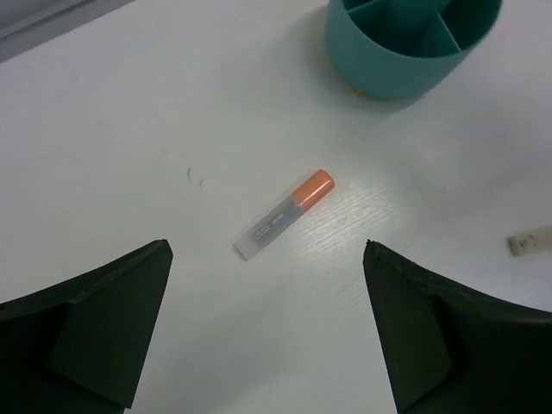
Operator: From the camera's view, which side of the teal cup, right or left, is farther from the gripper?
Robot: right
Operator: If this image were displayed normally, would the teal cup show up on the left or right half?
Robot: right
